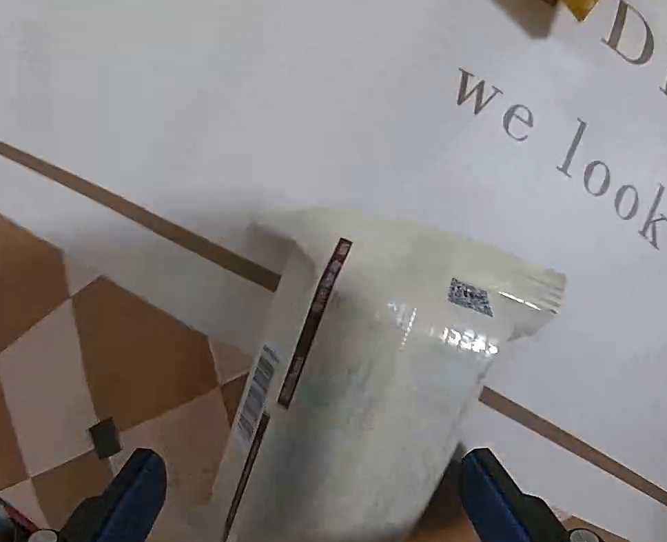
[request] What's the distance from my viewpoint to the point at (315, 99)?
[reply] 4.4 inches.
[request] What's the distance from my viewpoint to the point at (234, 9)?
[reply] 4.4 inches.
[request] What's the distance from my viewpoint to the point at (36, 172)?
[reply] 4.6 inches.
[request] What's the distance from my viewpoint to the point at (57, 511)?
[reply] 4.8 inches.
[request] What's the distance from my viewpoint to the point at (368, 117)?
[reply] 4.3 inches.
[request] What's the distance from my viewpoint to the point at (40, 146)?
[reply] 4.6 inches.
